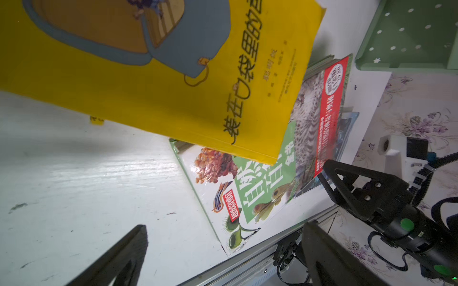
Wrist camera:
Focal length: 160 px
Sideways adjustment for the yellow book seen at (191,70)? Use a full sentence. The lateral offset of the yellow book seen at (191,70) from the gripper fingertips is 2.4 centimetres left.
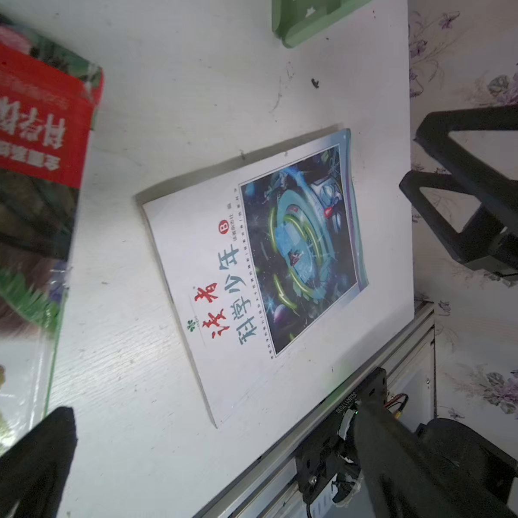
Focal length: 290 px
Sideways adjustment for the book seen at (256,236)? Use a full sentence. The lateral offset of the book seen at (256,236) from the gripper fingertips is 3.5 centimetres right.
